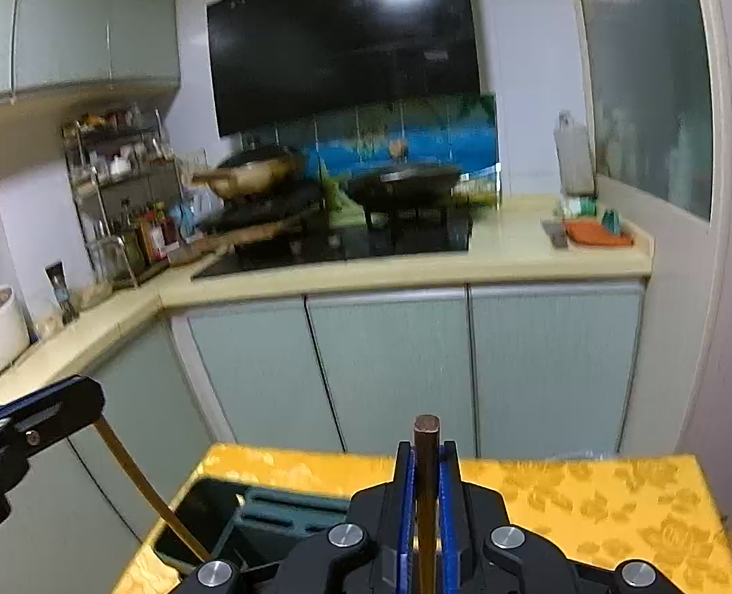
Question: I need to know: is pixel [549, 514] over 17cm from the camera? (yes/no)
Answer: yes

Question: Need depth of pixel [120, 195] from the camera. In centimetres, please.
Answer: 124.1cm

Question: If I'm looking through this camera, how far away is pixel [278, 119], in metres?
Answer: 1.226m

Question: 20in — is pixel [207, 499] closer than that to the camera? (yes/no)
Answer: yes

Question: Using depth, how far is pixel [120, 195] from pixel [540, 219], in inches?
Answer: 53.0in

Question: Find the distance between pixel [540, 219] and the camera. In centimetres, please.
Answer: 109.2cm

